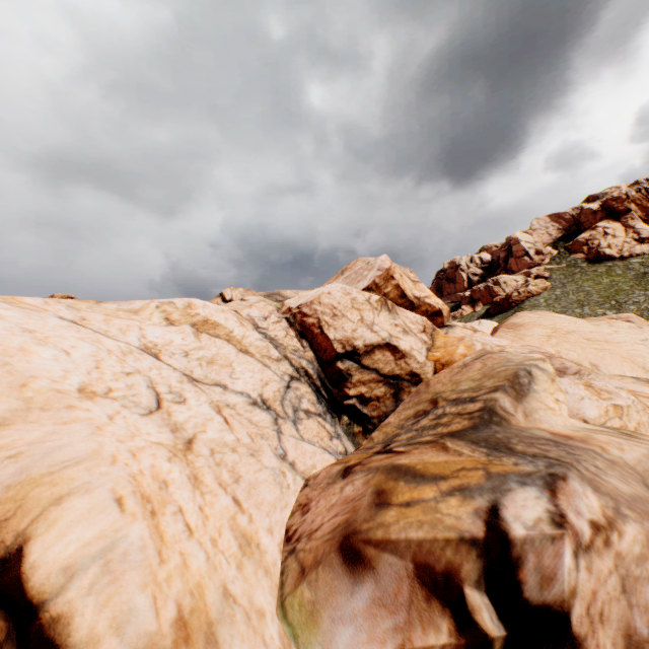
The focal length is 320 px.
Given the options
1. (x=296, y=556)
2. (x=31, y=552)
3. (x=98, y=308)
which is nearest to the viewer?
(x=31, y=552)

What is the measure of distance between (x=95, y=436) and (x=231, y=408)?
546 cm

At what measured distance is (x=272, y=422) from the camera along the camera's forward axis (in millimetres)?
12547

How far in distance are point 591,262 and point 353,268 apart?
6280 cm

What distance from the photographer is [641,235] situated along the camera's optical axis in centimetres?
6147

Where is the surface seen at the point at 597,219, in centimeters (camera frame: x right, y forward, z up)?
(5837, 6931, 2242)

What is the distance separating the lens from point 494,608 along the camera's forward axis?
479 cm

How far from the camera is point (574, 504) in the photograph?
4.95 metres

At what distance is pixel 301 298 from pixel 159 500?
14.7 meters

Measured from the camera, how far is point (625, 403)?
11352mm

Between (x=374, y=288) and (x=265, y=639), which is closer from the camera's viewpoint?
(x=265, y=639)

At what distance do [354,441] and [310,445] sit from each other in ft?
13.7

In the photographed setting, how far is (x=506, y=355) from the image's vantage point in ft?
42.4

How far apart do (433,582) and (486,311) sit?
7278 cm

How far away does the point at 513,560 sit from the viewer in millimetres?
4730

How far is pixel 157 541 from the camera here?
4.97 m

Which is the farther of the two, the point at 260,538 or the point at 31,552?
the point at 260,538

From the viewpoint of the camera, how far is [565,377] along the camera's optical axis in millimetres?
13617

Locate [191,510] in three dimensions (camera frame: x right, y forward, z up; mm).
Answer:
(-2568, 6250, -3584)

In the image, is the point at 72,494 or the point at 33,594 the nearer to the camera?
the point at 33,594

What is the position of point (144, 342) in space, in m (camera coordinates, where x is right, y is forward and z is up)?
(-6.45, 11.62, -0.64)

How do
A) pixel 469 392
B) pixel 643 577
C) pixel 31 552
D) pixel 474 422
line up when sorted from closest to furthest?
1. pixel 31 552
2. pixel 643 577
3. pixel 474 422
4. pixel 469 392

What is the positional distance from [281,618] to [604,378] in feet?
46.5
